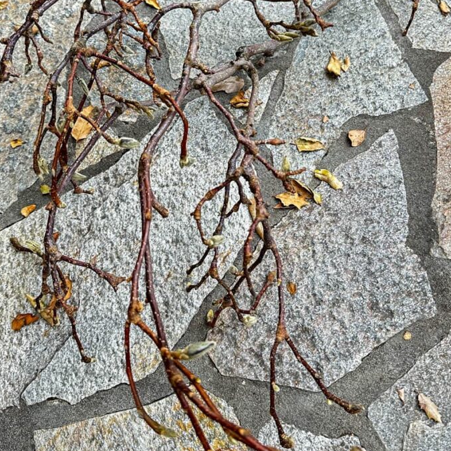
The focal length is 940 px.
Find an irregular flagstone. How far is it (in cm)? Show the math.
Position in the image: (336, 279)
Edges: (266, 380), (395, 139)
Span in pixels = sqrt((395 - 266)**2 + (380 - 139)**2) = 273 px
Real span ~ 30.8 cm
Distance from the camera = focal length * real span / span in pixels = 940 * 30.8 / 273 = 106.1 cm
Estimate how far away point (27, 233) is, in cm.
116.7
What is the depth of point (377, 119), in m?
1.176
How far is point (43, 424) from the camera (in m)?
1.092
